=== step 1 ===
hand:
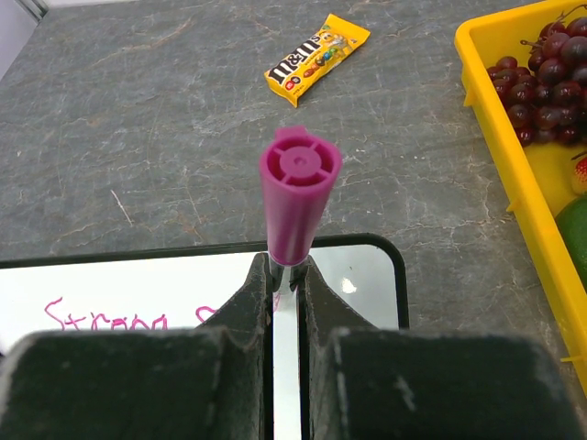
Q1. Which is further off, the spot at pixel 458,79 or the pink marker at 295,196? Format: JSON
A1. {"estimate": "spot at pixel 458,79"}

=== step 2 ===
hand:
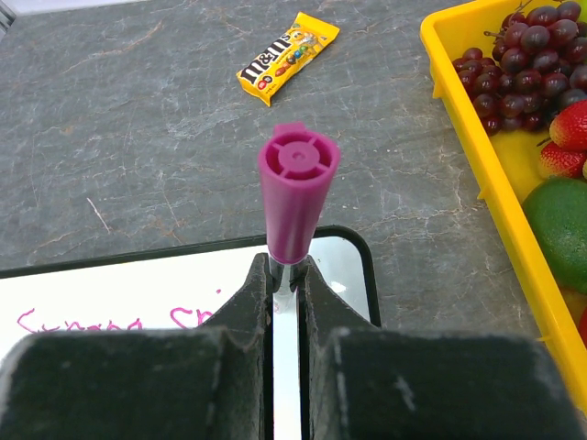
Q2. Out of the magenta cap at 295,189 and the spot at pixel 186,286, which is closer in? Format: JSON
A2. {"estimate": "magenta cap at 295,189"}

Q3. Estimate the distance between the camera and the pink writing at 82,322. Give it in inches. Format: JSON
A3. {"estimate_in": 9.3}

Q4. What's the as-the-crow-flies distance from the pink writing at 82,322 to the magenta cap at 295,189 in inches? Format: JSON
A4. {"estimate_in": 9.3}

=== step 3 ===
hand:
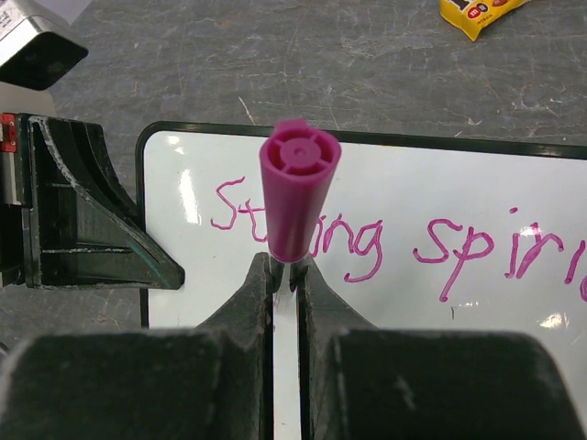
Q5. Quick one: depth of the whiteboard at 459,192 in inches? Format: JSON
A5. {"estimate_in": 6.5}

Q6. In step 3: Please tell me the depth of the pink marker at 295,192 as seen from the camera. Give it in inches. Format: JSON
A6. {"estimate_in": 2.5}

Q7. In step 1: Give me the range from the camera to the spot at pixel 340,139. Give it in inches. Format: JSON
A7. {"estimate_in": 15.8}

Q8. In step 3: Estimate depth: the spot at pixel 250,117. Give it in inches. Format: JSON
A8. {"estimate_in": 15.3}

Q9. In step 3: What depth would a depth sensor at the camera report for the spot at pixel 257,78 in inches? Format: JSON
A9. {"estimate_in": 16.1}

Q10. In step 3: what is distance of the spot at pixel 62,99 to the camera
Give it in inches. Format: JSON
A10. {"estimate_in": 18.6}

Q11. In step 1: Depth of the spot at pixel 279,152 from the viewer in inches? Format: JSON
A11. {"estimate_in": 2.4}

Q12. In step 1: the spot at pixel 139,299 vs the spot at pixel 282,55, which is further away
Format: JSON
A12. {"estimate": "spot at pixel 282,55"}

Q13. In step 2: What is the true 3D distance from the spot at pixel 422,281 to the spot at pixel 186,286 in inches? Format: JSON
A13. {"estimate_in": 8.0}

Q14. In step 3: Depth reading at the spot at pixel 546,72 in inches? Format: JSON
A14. {"estimate_in": 13.2}

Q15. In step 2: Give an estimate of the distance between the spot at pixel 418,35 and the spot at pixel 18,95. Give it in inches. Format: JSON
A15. {"estimate_in": 24.0}

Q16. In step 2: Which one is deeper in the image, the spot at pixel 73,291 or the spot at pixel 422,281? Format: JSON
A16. {"estimate": "spot at pixel 422,281"}

